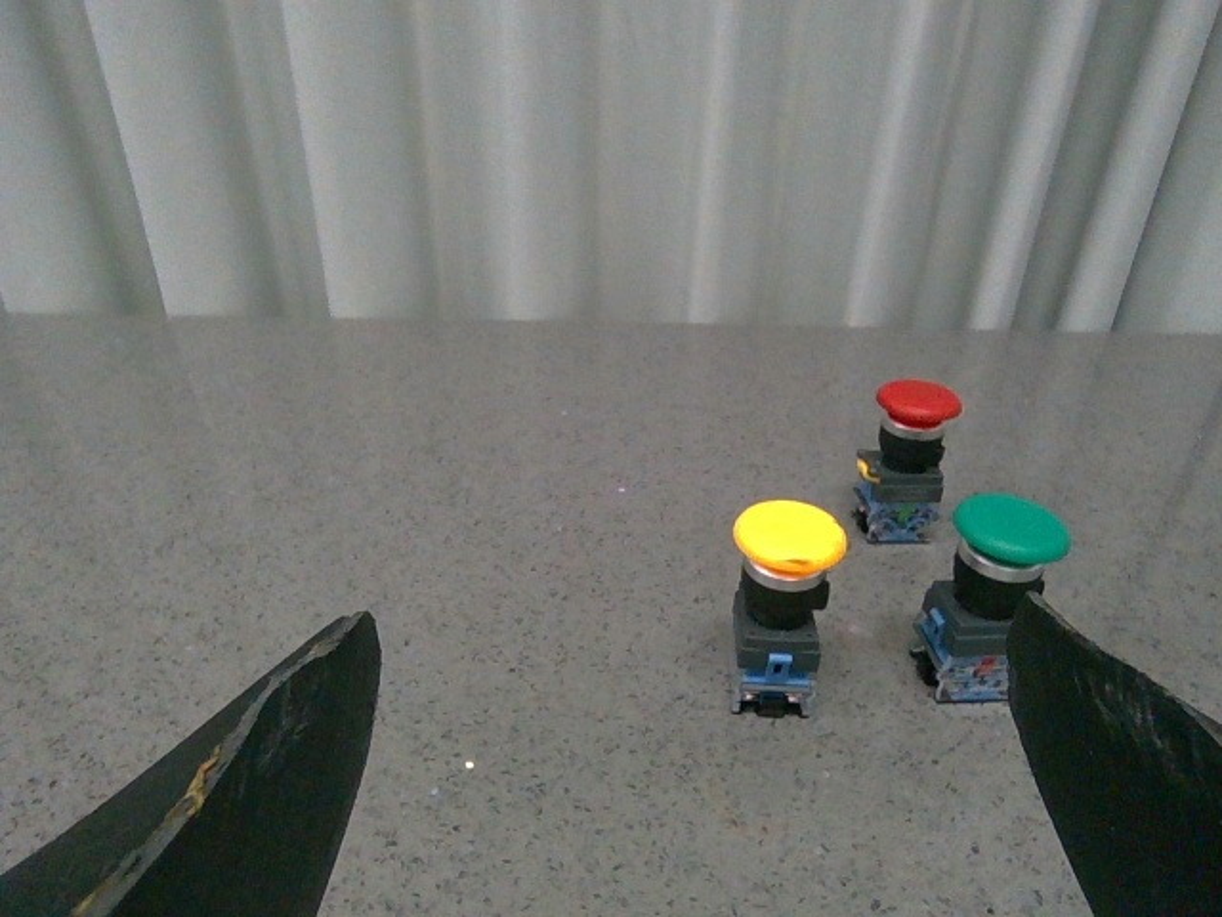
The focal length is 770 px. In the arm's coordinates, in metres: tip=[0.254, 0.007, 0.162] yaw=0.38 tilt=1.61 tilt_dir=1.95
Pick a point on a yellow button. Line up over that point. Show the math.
Yellow button: pixel (783, 604)
Spot straight below the gripper: below the image
Offset right in the image ≈ 0.054 m
Offset up in the image ≈ 0.136 m
Image right, in the arm's axes = (cos(yaw), sin(yaw)) = (cos(0.38), sin(0.38)) = (0.929, 0.371)
Image up, in the arm's axes = (-sin(yaw), cos(yaw)) = (-0.371, 0.929)
Move = offset right × image right + offset up × image up = 0.054 × (0.929, 0.371) + 0.136 × (-0.371, 0.929) = (0.000, 0.146) m
Target = tip + move = (0.254, 0.007) + (0.000, 0.146) = (0.254, 0.153) m
Distance to move = √(0.000² + 0.146²) = 0.146 m
Lined up before moving (within 0.02 m)? 0.146 ≥ 0.02, so no
